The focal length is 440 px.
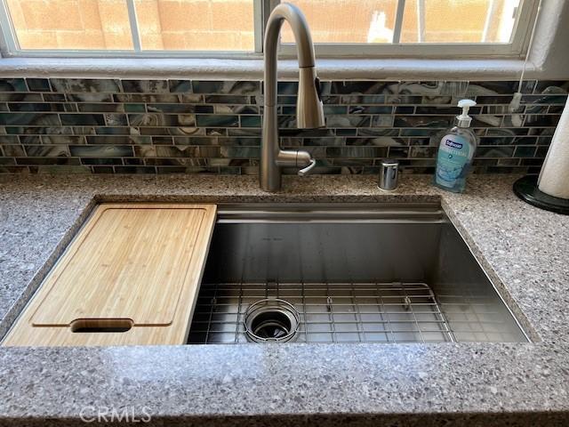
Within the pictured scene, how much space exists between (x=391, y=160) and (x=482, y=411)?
26.1 inches

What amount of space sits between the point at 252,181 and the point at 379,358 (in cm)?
62

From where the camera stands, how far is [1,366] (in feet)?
2.01

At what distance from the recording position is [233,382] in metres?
0.59

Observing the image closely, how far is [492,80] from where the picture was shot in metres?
1.06

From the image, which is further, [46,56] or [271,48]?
[46,56]

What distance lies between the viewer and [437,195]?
1.07m

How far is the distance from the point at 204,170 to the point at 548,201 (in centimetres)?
84

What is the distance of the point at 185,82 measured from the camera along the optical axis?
3.42ft

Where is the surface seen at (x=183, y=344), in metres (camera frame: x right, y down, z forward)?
(-0.15, 0.20, 0.67)

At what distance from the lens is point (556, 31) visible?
3.35ft

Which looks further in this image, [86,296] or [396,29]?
[396,29]

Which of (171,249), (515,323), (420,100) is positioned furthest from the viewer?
(420,100)

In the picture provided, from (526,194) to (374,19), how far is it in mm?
569

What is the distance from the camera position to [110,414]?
0.55m

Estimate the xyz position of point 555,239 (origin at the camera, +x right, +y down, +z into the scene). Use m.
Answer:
(0.55, 0.05, 0.89)

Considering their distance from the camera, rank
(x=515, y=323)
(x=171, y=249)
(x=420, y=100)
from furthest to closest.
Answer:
(x=420, y=100), (x=171, y=249), (x=515, y=323)

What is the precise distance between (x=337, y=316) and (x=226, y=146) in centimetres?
51

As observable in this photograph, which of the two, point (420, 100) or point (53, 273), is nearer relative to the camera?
point (53, 273)

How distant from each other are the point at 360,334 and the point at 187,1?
34.9 inches

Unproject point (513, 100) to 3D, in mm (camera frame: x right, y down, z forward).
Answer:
(567, -281, 1078)

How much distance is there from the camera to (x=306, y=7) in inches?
42.3

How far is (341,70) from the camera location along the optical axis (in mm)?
1041
